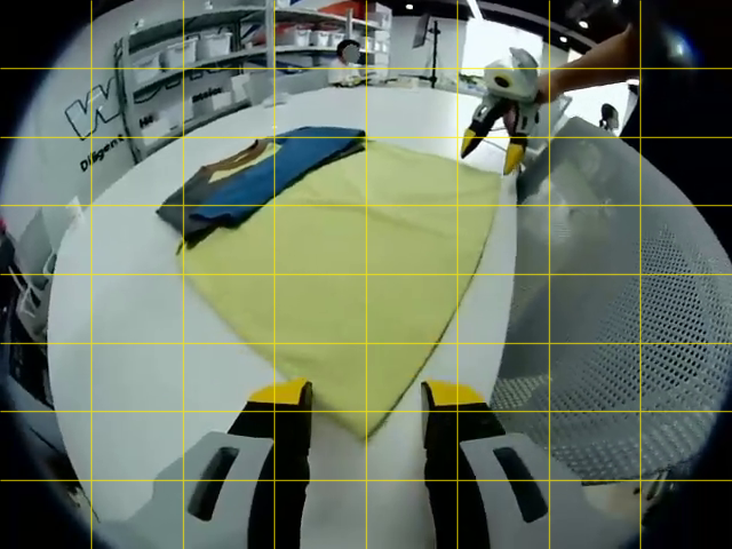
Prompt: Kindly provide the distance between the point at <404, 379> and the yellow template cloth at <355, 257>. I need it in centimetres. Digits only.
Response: 10.3

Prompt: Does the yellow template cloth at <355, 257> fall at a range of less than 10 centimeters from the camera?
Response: nope

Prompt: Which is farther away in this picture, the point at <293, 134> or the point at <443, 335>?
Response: point at <293, 134>

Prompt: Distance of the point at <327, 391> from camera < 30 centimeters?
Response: yep

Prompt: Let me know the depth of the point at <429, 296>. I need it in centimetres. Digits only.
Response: 17.3

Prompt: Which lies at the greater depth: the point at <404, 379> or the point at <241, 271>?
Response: point at <241, 271>

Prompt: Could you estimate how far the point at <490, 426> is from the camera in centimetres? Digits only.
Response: 6.9

